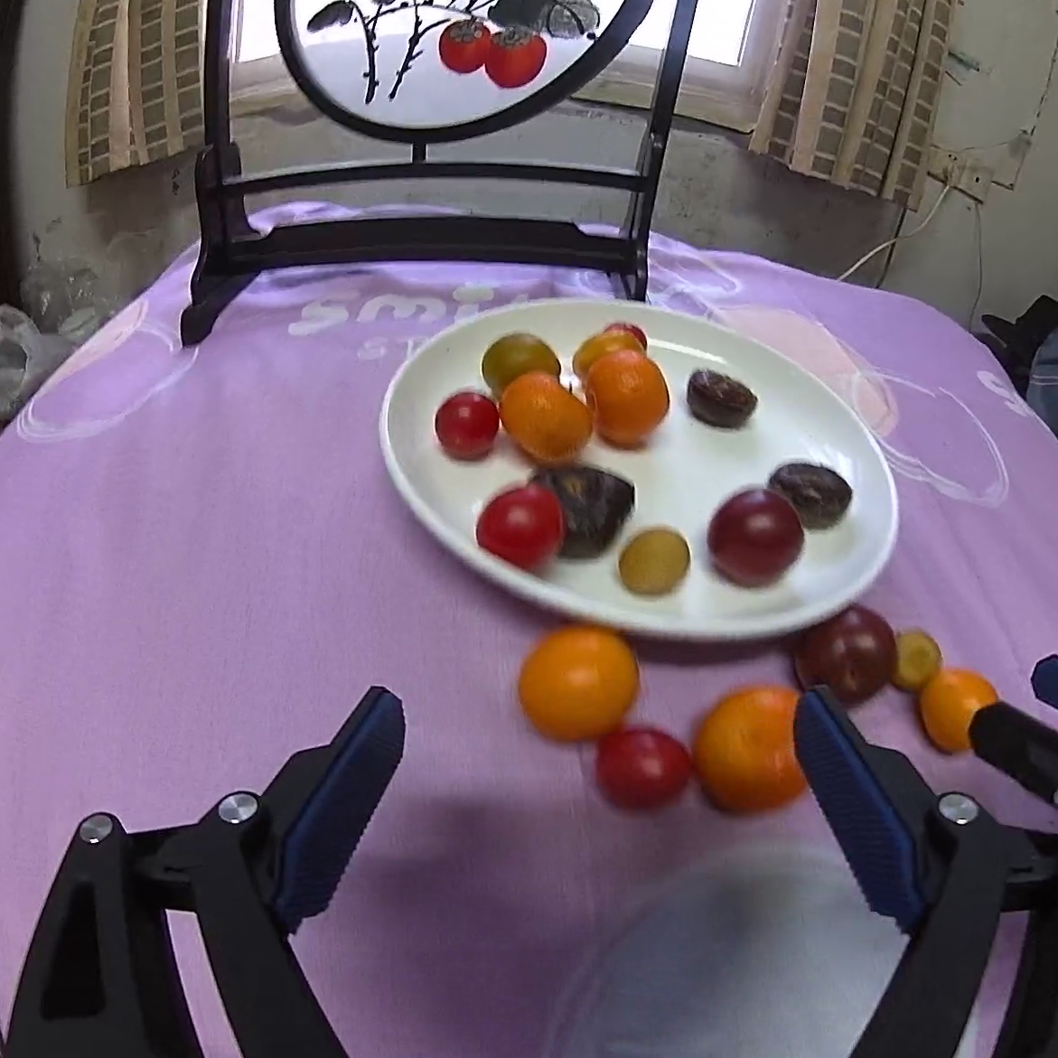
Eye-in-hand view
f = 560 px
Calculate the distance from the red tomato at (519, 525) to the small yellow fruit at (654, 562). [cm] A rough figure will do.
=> The 3D distance between the red tomato at (519, 525) and the small yellow fruit at (654, 562) comes to 5 cm.
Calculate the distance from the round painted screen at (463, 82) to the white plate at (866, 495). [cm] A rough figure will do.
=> The 3D distance between the round painted screen at (463, 82) and the white plate at (866, 495) comes to 37 cm.
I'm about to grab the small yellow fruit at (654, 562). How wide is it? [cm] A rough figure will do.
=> From the image, the width of the small yellow fruit at (654, 562) is estimated at 3 cm.
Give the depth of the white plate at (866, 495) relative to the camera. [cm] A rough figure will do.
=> In camera coordinates, the white plate at (866, 495) has a depth of 26 cm.
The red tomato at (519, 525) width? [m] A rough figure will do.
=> The real width of the red tomato at (519, 525) is roughly 0.03 m.
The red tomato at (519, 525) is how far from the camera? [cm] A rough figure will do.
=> The red tomato at (519, 525) sits 19 cm from the camera.
